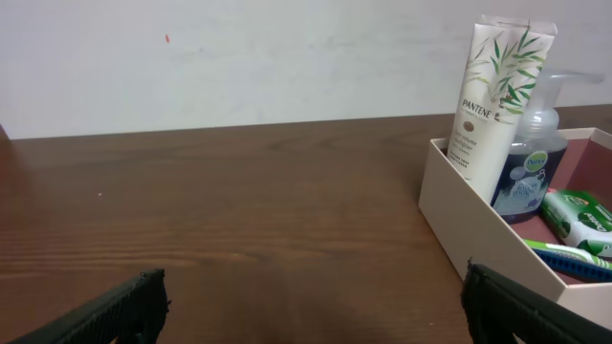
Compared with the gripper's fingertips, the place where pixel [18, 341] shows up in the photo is lower.
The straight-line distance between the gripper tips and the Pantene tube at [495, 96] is 0.23m.
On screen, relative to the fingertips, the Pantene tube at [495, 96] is higher.
